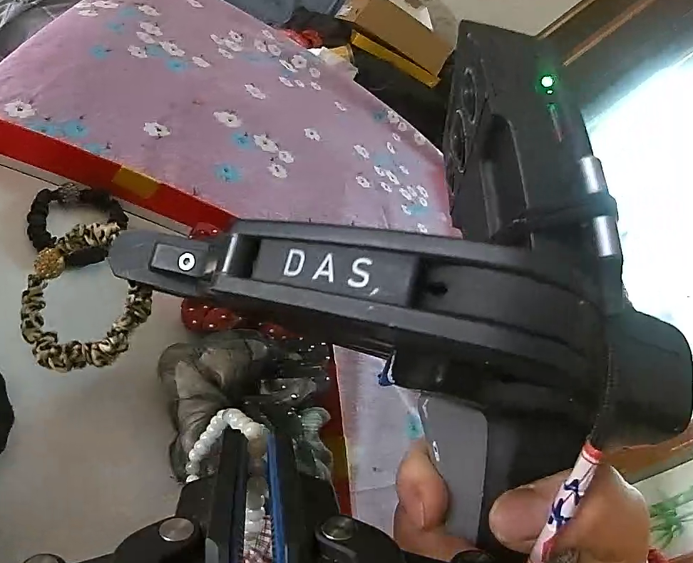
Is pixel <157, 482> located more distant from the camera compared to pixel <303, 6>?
No
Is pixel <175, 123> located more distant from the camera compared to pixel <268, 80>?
No
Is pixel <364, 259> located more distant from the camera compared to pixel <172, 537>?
Yes
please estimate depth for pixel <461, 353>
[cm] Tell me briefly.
Its depth is about 7.9 centimeters.
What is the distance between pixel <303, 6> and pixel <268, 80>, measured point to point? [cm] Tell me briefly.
Close to 113.6 centimeters.
